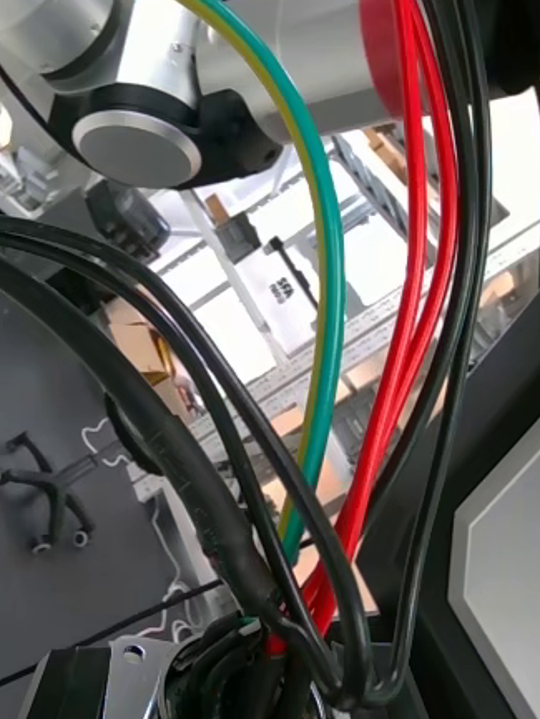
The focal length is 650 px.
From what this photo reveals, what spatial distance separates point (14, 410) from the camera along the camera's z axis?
218.6cm

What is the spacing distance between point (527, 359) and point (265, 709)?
0.533 feet

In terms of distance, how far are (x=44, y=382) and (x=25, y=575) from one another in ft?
2.981

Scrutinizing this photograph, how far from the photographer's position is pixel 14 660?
154.9 centimetres

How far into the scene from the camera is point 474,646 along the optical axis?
0.204m

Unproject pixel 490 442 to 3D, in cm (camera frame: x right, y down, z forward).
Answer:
(7.0, 2.7, 21.1)

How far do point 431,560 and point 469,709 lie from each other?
0.046 m

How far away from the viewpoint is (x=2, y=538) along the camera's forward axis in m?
1.756

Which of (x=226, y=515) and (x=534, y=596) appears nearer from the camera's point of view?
(x=226, y=515)

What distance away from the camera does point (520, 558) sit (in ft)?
0.637

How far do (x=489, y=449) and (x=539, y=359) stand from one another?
1.28 inches

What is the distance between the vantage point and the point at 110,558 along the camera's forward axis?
7.237ft

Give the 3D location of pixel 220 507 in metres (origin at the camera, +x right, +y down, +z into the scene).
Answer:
(-0.006, 0.019, 0.084)

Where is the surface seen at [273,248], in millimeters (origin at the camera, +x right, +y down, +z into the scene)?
(17, -677, 4003)

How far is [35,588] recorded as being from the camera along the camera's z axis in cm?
177.3

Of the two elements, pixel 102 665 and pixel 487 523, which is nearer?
pixel 102 665

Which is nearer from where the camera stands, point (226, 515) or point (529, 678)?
point (226, 515)

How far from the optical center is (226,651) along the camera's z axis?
90 mm

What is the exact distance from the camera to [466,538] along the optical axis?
0.678 ft

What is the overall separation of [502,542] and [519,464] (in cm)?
2.4
